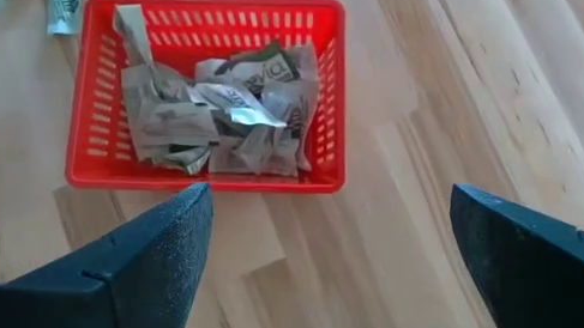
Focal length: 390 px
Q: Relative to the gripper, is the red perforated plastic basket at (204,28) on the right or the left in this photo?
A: left
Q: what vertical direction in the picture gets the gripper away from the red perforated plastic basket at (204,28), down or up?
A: down
